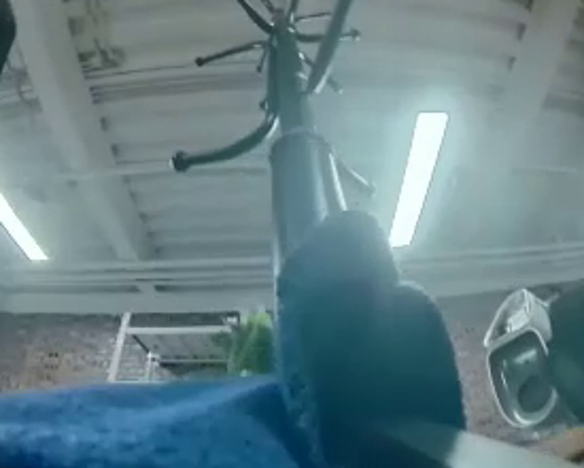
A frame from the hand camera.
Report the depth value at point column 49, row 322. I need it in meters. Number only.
3.00
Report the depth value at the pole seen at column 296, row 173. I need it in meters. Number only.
0.22
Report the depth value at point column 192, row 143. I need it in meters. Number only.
2.50
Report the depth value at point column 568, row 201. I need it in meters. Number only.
3.03
